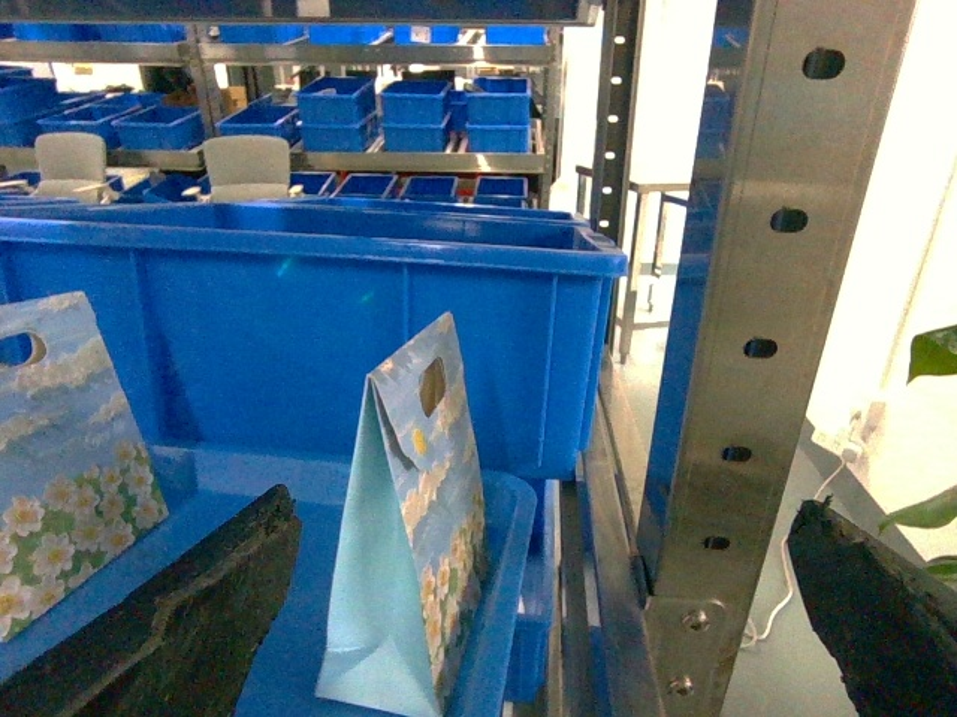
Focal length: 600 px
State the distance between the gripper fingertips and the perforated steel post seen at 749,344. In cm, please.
Approximately 16.2 cm.
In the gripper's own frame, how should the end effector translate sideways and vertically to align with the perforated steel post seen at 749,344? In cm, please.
Right by 8.8 cm, down by 3.6 cm.
